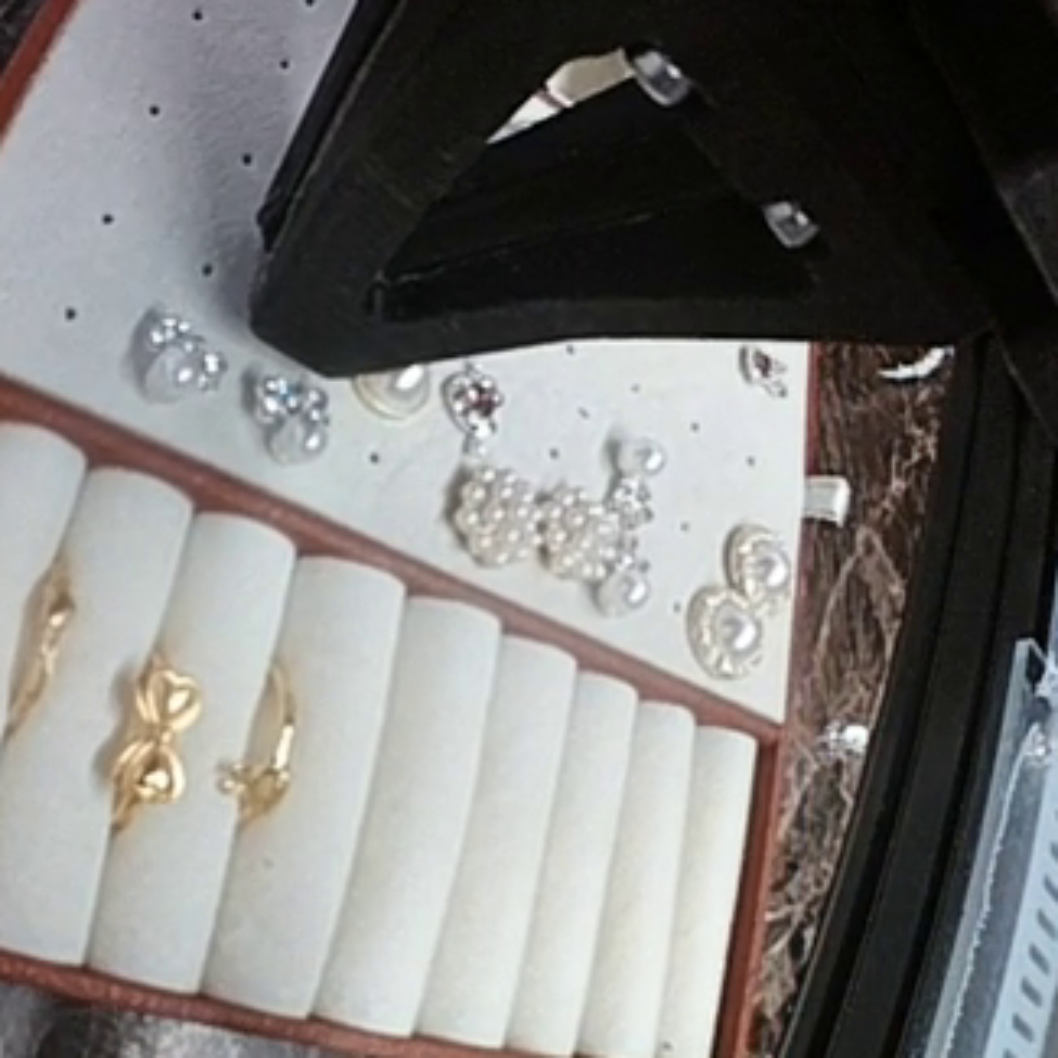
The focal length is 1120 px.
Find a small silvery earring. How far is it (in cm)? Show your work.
Position in the image: (288, 402)
Opposite edges: (288, 375), (288, 463)
Apparent span = 463 - 375 = 88 px
Actual span: about 1.1 cm
Distance = focal length * actual span / apparent span = 1120 * 1.1 / 88 = 14.0 cm
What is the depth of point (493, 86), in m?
0.09
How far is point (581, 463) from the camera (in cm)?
16.4
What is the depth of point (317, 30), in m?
0.15
